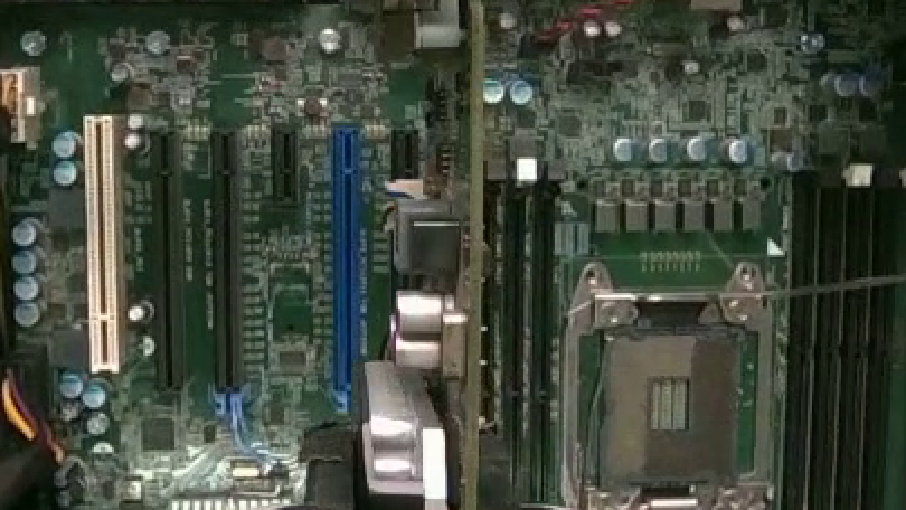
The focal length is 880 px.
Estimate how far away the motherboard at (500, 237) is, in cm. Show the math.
Actual span ≈ 30.9 cm
Edges: (15, 226), (896, 246)
Span in pixels = √((896 - 15)² + (246 - 226)²) = 881 px
Distance = focal length · actual span / span in pixels = 880 · 30.9 / 881 = 30.9 cm
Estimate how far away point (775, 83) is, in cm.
31.0
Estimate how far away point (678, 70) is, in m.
0.308
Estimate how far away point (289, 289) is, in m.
0.307
